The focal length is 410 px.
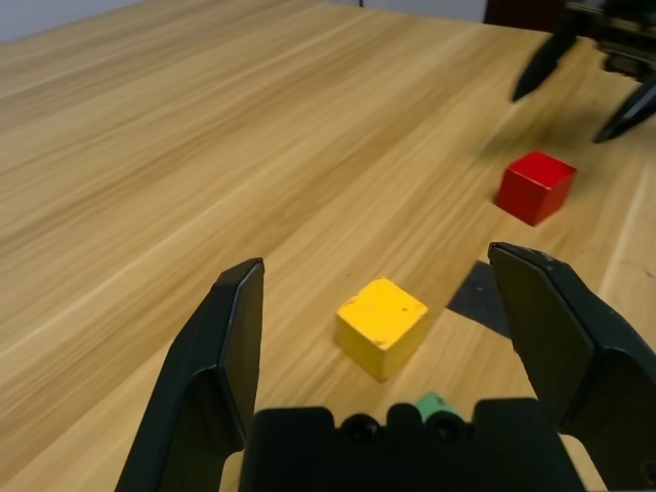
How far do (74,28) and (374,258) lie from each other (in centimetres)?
76.7

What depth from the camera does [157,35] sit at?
2.231ft

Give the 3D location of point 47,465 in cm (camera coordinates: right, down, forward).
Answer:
(-15.0, 11.6, 21.6)

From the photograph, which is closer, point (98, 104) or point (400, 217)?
point (400, 217)

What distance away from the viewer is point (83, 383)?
0.815 feet

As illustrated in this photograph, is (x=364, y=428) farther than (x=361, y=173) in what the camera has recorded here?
No

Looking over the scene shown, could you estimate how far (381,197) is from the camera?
0.36 metres

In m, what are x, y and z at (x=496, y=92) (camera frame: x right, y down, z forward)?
(0.204, -0.189, 0.488)

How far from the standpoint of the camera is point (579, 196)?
13.71 inches

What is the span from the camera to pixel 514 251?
0.11 metres

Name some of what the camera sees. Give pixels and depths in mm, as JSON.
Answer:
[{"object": "yellow block", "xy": [381, 326], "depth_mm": 225}]

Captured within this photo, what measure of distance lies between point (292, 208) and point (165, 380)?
0.29 m

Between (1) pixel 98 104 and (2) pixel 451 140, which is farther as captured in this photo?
(1) pixel 98 104

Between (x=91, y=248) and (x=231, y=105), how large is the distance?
0.25 meters

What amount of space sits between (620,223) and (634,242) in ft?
0.07

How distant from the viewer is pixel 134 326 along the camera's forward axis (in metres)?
0.28

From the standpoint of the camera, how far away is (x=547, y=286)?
3.62 inches

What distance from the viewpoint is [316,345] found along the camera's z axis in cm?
26.3
